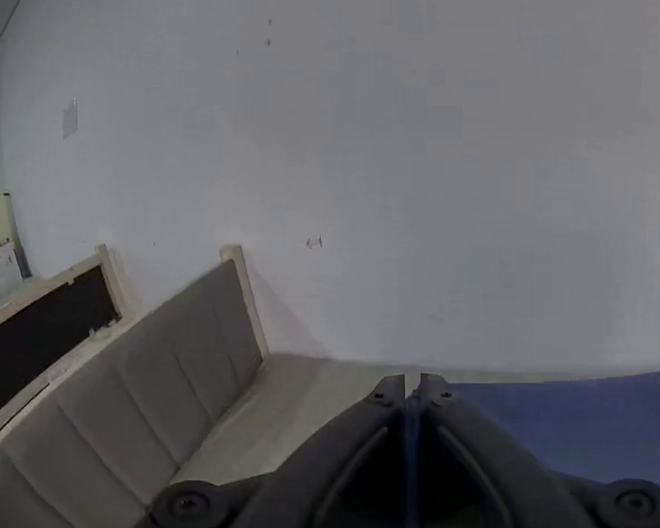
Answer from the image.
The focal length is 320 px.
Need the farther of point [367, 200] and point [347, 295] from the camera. point [347, 295]
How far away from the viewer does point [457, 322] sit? roughly 801 mm
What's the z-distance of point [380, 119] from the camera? roughly 673 mm
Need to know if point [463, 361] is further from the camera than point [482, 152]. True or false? true
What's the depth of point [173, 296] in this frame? roughly 756 mm
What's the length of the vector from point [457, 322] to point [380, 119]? roughly 564 mm
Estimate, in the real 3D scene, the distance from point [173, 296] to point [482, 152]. roughly 816 mm
